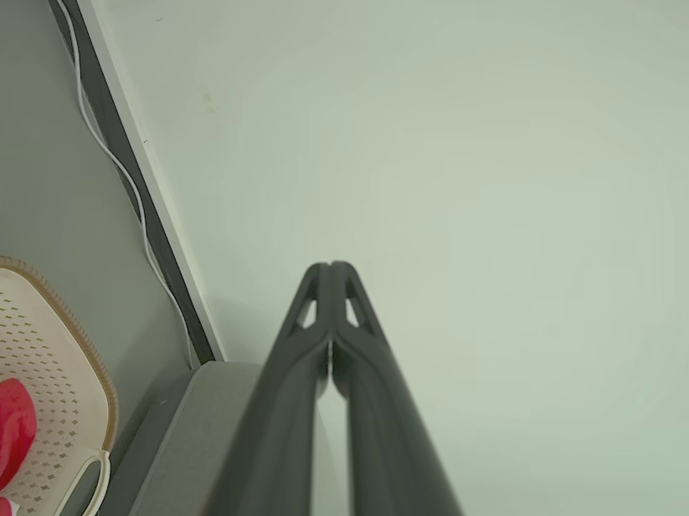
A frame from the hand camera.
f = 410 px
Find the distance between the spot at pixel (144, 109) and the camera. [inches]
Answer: Approximately 23.4 in.
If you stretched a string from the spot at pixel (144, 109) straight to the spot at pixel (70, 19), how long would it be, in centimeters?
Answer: approx 14.6 cm
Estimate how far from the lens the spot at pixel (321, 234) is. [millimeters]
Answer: Roughly 702 mm.
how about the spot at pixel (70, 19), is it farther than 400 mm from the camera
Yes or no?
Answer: Yes
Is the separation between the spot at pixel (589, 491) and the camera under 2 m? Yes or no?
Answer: Yes
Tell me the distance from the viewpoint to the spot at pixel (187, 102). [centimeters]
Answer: That's 58.4 cm.
